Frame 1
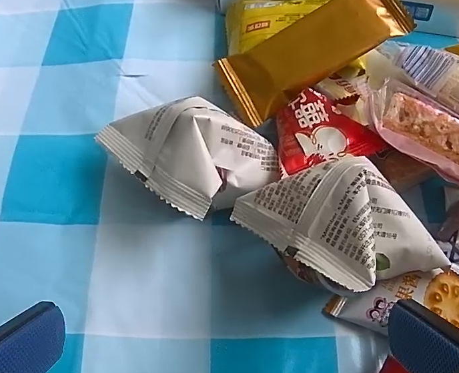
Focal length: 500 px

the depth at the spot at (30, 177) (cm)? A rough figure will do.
Approx. 25cm.
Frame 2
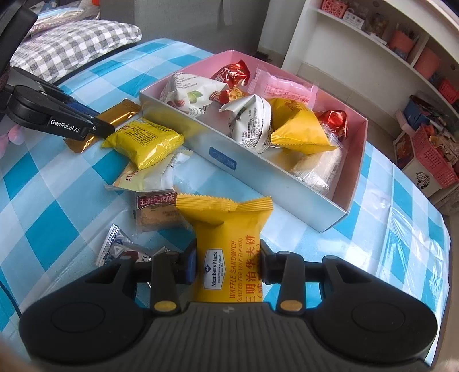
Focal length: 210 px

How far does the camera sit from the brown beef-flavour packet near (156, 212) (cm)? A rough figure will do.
Approx. 17cm.
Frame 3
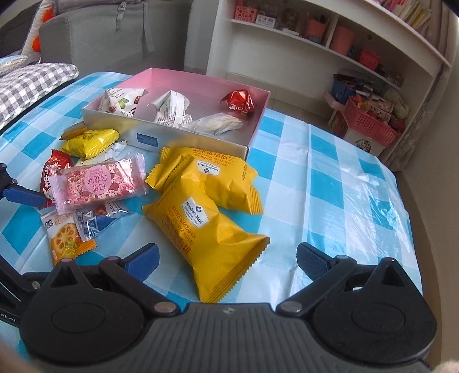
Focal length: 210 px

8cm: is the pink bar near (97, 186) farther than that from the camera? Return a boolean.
True
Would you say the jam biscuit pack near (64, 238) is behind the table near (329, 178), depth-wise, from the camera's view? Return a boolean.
False
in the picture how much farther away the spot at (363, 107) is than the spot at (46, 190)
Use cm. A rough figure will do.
Approx. 58cm.
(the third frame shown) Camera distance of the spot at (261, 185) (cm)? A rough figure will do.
Approx. 26cm.
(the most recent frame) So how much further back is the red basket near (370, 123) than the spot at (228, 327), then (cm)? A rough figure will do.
Approx. 73cm.
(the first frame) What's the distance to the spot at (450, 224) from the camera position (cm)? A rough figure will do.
Approx. 23cm.
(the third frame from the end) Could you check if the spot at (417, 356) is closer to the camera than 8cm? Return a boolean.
False
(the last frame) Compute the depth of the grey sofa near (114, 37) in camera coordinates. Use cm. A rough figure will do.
Approx. 48cm.
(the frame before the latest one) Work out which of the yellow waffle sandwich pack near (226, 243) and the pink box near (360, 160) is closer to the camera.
The yellow waffle sandwich pack.
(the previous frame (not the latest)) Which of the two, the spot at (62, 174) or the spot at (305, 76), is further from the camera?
The spot at (305, 76).
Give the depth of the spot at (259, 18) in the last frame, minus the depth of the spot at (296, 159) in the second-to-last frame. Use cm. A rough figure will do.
53cm.
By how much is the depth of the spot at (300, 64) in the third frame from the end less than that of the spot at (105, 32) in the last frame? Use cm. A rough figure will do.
17cm.
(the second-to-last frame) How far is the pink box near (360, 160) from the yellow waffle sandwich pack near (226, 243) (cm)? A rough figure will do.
Approx. 19cm.
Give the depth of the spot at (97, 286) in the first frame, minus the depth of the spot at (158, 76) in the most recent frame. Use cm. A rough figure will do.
-15cm.
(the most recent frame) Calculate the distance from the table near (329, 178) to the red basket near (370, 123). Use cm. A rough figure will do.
Approx. 76cm.
